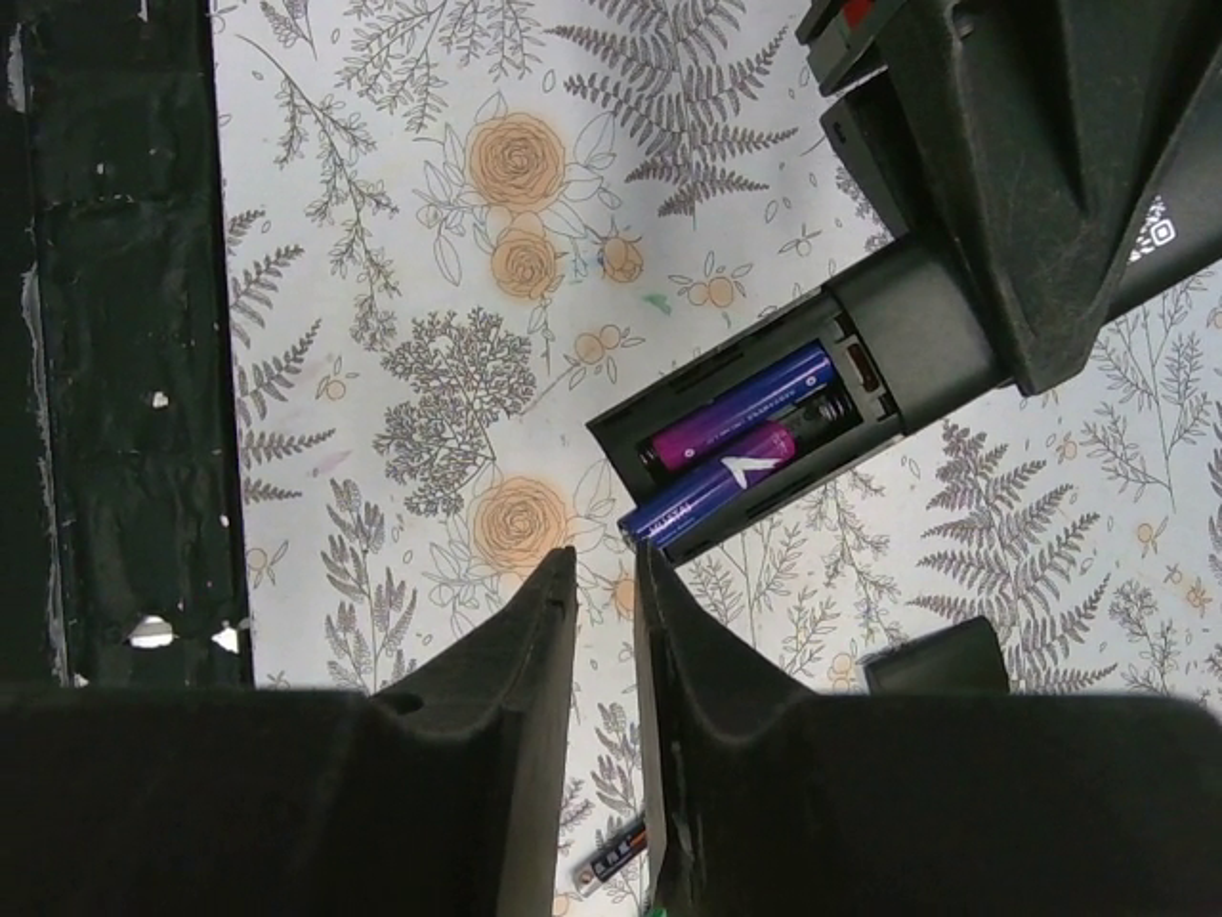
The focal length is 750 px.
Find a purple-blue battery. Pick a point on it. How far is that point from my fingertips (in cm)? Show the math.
Where the fingertips would meet: pixel (604, 563), depth ≈ 14.9 cm
Purple-blue battery: pixel (804, 371), depth ≈ 16.0 cm
Forward = object depth - fingertip depth = 16.0 - 14.9 = 1.1 cm
Right of the fingertips ≈ 4.3 cm
Down from the fingertips ≈ -3.9 cm
Distance = √(forward² + right² + down²) = √(1.1² + 4.3² + (-3.9)²) = 5.9 cm
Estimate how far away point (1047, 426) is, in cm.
33.8
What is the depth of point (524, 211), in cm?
30.2
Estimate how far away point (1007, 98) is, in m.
0.141
